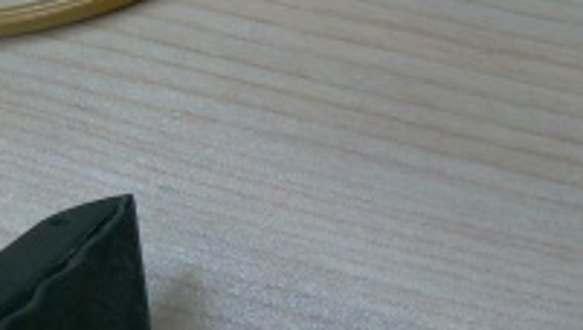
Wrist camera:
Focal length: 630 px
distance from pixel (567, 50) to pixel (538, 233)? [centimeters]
4.7
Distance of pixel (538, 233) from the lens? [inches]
4.8
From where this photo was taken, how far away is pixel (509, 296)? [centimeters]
11.8
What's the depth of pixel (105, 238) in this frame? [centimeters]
8.8
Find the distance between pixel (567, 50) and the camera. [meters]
0.142
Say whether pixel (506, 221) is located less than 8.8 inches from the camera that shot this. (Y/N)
Y
